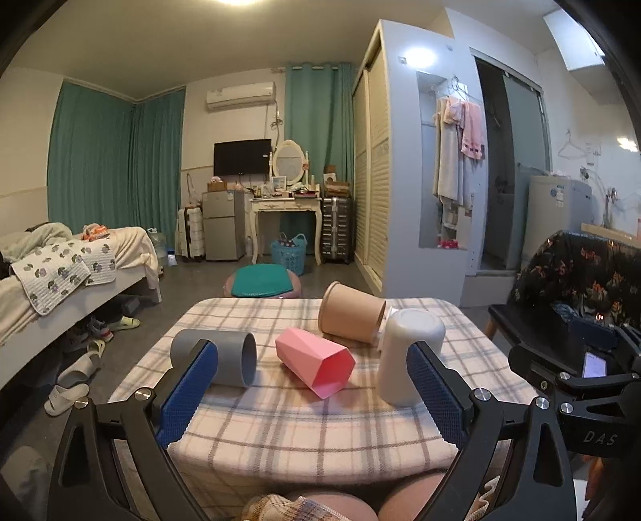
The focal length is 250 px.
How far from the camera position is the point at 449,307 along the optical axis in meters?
0.497

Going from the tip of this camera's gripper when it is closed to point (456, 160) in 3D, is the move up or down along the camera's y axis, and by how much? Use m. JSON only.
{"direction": "up", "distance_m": 0.734}

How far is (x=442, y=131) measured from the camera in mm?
1187

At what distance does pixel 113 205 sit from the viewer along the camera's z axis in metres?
2.561

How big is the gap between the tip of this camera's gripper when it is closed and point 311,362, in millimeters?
148

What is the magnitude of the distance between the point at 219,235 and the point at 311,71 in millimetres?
2383

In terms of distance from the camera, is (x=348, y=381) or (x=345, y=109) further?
(x=345, y=109)

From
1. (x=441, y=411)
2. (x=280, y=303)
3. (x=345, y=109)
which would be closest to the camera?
(x=441, y=411)

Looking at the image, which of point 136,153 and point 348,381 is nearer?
point 348,381

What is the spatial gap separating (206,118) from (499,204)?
12.489ft

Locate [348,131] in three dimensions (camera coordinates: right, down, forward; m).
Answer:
(0.453, -1.723, 2.593)

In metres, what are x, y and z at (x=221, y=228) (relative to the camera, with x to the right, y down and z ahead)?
(-1.031, -0.533, 2.672)

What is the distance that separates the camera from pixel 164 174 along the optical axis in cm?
286.7

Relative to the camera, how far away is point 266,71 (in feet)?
7.819

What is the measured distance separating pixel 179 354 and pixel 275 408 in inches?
5.34

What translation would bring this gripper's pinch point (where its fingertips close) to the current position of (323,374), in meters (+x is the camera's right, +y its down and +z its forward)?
(0.015, 0.077, 0.130)

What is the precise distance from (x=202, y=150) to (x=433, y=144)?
2.786 m

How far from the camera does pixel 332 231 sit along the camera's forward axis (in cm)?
257.7

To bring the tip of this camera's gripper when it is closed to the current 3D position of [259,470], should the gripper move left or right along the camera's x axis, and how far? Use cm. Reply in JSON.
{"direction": "left", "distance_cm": 4.9}

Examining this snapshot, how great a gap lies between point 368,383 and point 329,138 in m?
2.961

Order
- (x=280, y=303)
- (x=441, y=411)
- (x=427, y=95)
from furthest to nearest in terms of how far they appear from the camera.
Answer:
(x=427, y=95), (x=280, y=303), (x=441, y=411)

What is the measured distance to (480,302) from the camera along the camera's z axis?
1.589 metres

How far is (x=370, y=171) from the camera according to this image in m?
2.015

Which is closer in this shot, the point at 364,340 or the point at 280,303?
the point at 364,340

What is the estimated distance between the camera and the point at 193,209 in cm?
259.8

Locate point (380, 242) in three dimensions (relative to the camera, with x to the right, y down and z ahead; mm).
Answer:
(503, -233, 1736)

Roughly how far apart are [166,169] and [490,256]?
4254mm
